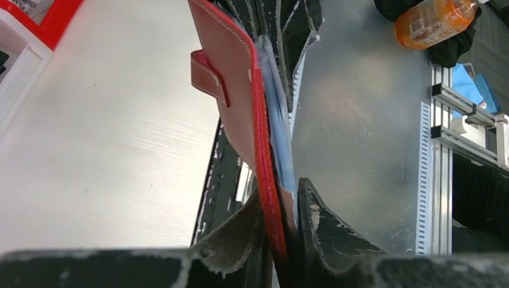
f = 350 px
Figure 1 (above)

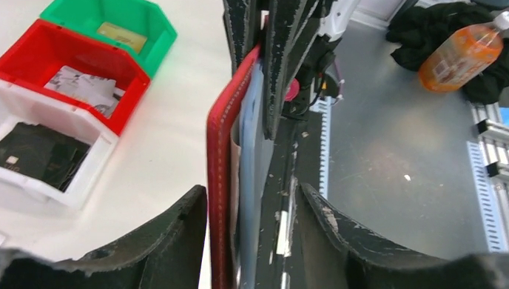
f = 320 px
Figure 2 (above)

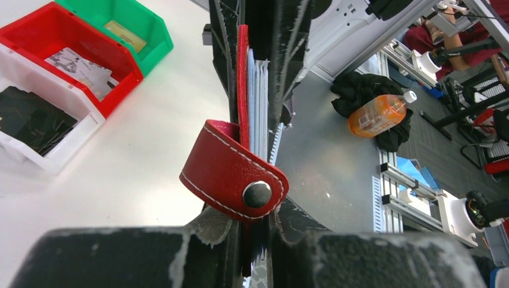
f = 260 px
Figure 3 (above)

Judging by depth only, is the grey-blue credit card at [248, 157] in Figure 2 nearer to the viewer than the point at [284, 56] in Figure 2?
Yes
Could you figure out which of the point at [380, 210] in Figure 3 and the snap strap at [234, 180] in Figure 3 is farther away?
The point at [380, 210] in Figure 3
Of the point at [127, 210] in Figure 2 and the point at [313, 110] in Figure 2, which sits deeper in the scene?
The point at [313, 110] in Figure 2
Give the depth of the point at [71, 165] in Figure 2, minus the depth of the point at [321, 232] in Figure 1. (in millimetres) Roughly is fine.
374 mm
